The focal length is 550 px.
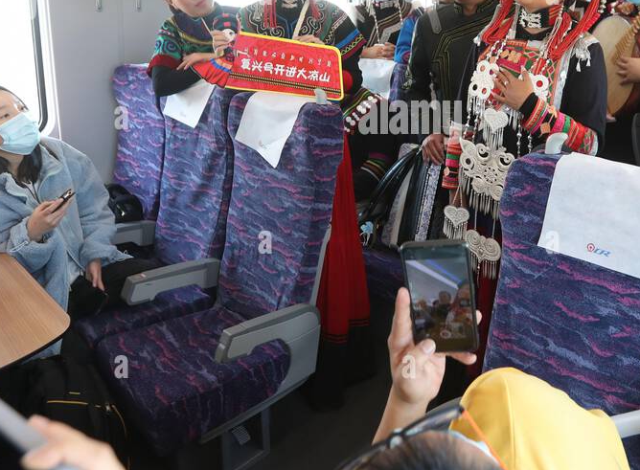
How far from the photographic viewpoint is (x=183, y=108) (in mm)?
3061

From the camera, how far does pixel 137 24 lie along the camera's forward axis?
164 inches

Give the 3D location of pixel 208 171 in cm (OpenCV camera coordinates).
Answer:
(-54, -33, 289)

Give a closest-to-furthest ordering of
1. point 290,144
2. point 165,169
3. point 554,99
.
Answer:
point 554,99
point 290,144
point 165,169

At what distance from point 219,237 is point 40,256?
2.44ft

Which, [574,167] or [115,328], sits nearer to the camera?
[574,167]

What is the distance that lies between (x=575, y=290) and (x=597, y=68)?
39.6 inches

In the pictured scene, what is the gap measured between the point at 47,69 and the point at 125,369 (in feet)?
8.26

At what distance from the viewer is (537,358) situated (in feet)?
4.66

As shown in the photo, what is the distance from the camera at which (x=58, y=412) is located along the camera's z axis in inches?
75.4

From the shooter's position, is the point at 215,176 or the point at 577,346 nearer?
the point at 577,346

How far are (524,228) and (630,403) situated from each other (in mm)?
469

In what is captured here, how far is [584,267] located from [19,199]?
7.69 ft

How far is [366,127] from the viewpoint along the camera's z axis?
343 centimetres

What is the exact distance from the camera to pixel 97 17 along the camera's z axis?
13.1 feet

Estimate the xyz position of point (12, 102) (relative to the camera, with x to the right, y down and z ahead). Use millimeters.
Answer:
(-1248, -567, 2487)

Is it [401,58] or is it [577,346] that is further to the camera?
[401,58]

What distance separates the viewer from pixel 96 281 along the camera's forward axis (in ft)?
9.44

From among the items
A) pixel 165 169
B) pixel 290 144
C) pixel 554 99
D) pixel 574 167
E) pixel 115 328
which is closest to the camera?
pixel 574 167

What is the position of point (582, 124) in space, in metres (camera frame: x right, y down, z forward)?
(0.97, -0.40, 1.87)

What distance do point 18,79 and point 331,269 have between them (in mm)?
2790

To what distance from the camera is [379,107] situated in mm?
3373

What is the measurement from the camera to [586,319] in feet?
4.25
